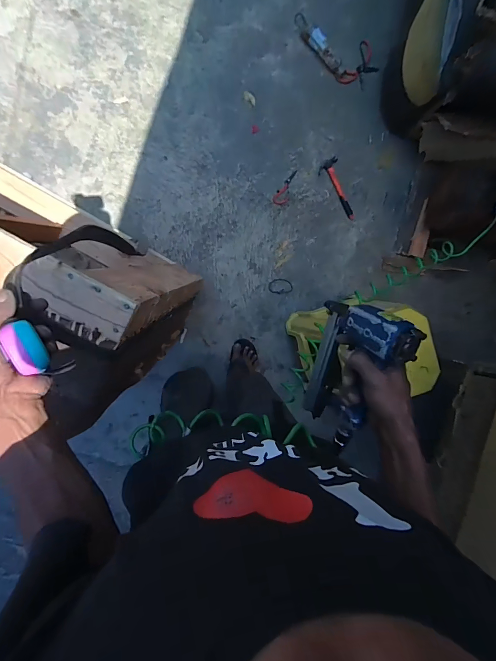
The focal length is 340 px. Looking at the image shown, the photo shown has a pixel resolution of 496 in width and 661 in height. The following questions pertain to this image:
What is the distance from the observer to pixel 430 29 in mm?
1085

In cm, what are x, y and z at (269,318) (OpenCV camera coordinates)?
(8.7, -4.8, 137.9)

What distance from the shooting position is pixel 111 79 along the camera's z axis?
127.1 cm

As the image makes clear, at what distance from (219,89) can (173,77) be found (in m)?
0.184

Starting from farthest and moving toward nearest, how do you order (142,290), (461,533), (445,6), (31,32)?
(31,32) > (445,6) > (461,533) > (142,290)

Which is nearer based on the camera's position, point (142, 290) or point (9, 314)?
point (9, 314)

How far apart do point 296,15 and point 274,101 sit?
350 millimetres

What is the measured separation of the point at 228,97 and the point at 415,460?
4.667 feet

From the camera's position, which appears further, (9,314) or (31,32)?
(31,32)

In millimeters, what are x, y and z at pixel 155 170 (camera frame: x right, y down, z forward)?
(-358, -621, 1300)

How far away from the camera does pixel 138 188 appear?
1298mm

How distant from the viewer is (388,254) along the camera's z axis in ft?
4.684

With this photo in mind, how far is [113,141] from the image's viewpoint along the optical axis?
1276 mm

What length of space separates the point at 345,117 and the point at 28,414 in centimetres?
153.4

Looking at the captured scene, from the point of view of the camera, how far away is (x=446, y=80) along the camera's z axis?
1.072 metres

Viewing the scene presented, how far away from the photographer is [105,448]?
1.317 metres

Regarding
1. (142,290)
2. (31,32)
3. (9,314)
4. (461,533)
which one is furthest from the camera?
(31,32)

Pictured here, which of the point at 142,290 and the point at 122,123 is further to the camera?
the point at 122,123

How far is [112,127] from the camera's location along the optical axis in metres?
1.270

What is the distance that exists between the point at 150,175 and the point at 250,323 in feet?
2.268

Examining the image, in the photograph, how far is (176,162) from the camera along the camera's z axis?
1306 mm

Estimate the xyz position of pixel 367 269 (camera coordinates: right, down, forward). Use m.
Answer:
(0.502, -0.259, 1.414)

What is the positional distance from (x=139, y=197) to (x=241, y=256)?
45.1 centimetres
